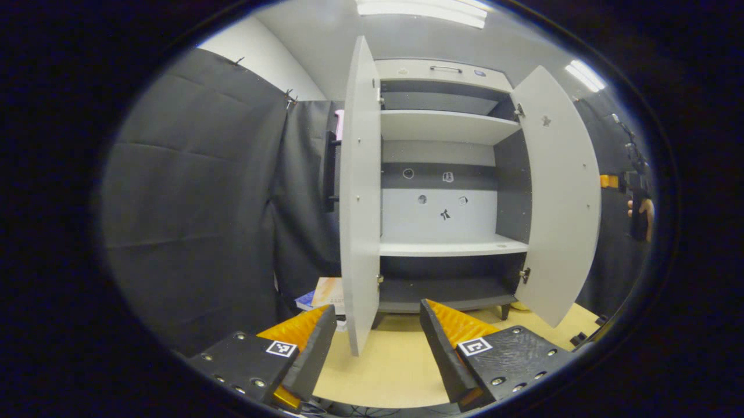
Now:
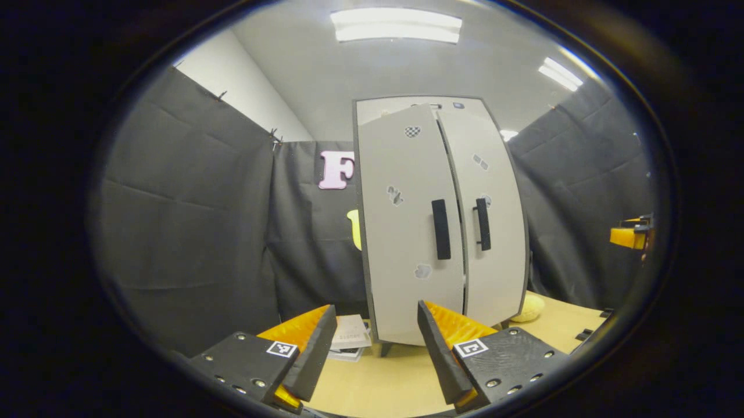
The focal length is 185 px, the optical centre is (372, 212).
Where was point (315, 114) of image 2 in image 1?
[335, 77]
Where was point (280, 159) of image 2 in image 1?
[293, 116]
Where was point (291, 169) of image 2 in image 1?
[303, 125]
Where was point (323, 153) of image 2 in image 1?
[337, 111]
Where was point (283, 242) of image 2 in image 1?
[287, 196]
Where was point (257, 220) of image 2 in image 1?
[263, 173]
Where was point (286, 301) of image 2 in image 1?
[283, 257]
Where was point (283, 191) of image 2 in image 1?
[294, 145]
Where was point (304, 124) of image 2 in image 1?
[322, 87]
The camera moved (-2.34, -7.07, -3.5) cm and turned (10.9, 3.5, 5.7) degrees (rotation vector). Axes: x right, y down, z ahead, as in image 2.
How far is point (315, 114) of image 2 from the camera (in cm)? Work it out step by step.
Match in image 1: (335, 77)
Lens distortion: too large to triangulate
Depth by eye ≈ 245.9 cm
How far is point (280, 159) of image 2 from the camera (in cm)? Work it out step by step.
Match in image 1: (293, 116)
Lens distortion: too large to triangulate
Depth by eye ≈ 116.1 cm
